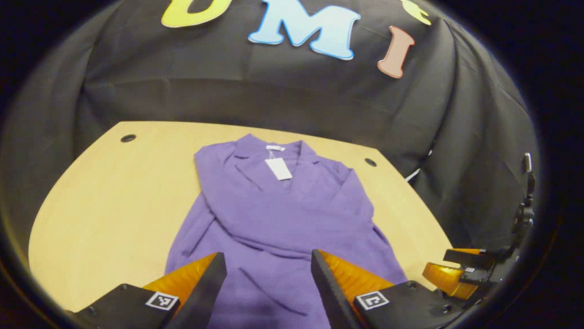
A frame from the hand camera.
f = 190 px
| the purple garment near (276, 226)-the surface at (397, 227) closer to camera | the purple garment near (276, 226) |
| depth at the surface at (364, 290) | 7 cm |
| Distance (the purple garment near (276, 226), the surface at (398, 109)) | 82 cm |
